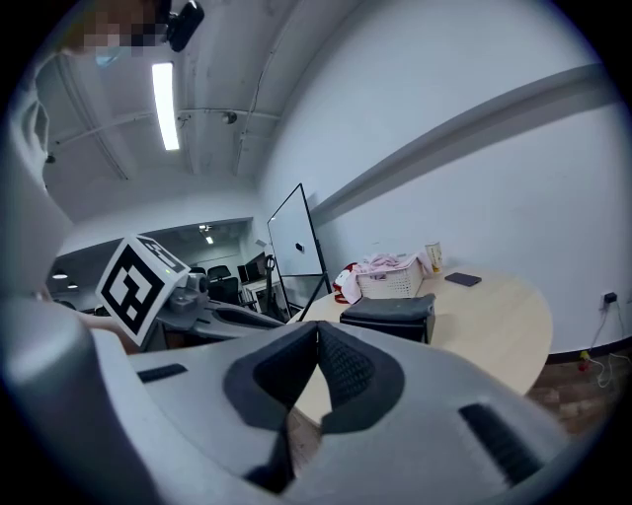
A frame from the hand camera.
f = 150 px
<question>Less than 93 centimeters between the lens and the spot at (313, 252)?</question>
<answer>nope</answer>
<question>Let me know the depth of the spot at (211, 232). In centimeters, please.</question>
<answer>420.3 centimeters</answer>
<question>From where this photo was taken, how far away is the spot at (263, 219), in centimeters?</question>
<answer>296.2 centimeters</answer>
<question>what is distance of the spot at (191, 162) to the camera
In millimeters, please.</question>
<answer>1994 millimeters</answer>
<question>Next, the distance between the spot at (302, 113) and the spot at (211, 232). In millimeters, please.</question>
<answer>4466 millimeters</answer>
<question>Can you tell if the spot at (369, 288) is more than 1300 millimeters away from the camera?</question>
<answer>nope</answer>
